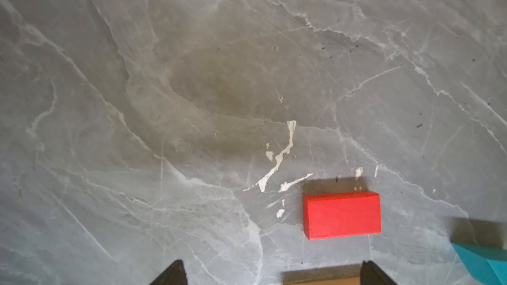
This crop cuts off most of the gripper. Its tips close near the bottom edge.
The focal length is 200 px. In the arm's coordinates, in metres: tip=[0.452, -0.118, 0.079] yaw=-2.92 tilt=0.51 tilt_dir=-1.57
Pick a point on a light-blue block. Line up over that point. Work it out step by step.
Light-blue block: pixel (498, 268)
Spot straight below the gripper: (259, 229)
Offset right in the image ≈ 0.179 m
Offset up in the image ≈ -0.026 m
Image right, in the arm's axes = (cos(yaw), sin(yaw)) = (cos(-2.92), sin(-2.92)) = (-0.976, -0.220)
Image up, in the arm's axes = (-sin(yaw), cos(yaw)) = (0.220, -0.976)
Move = offset right × image right + offset up × image up = 0.179 × (-0.976, -0.220) + (-0.026) × (0.220, -0.976) = (-0.180, -0.014) m
Goal = tip + move = (0.452, -0.118) + (-0.180, -0.014) = (0.272, -0.132) m
Distance to move = √((-0.180)² + (-0.014)²) = 0.181 m
Lined up before moving (within 0.02 m)? 0.181 ≥ 0.02, so no
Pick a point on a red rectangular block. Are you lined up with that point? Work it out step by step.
Red rectangular block: pixel (341, 214)
Spot straight below the gripper: (259, 229)
Offset right in the image ≈ 0.062 m
Offset up in the image ≈ 0.012 m
Image right, in the arm's axes = (cos(yaw), sin(yaw)) = (cos(-2.92), sin(-2.92)) = (-0.976, -0.220)
Image up, in the arm's axes = (-sin(yaw), cos(yaw)) = (0.220, -0.976)
Move = offset right × image right + offset up × image up = 0.062 × (-0.976, -0.220) + 0.012 × (0.220, -0.976) = (-0.058, -0.025) m
Goal = tip + move = (0.452, -0.118) + (-0.058, -0.025) = (0.394, -0.143) m
Distance to move = √((-0.058)² + (-0.025)²) = 0.063 m
Lined up (within 0.02 m)? 0.063 ≥ 0.02, so no
